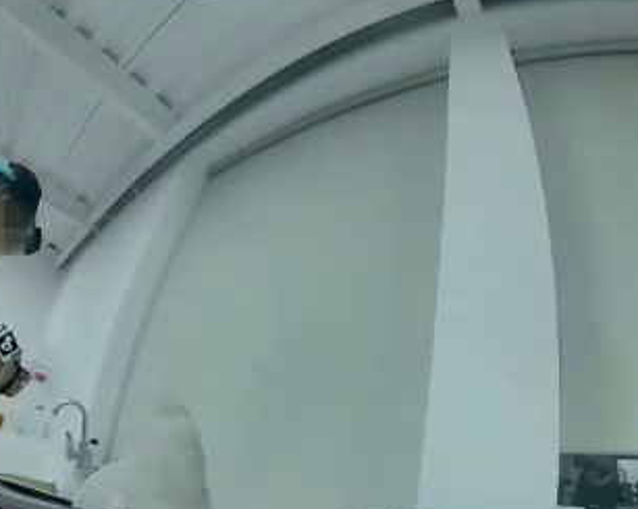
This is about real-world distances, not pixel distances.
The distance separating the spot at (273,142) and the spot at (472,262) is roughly 1492 mm.
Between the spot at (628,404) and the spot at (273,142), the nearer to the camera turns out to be the spot at (628,404).
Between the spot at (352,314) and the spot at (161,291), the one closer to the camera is the spot at (352,314).
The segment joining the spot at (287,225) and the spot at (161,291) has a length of 857 mm.
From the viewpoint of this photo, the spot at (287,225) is 1232 mm away.
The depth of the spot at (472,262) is 516 mm.
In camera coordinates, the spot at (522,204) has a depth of 528 mm.
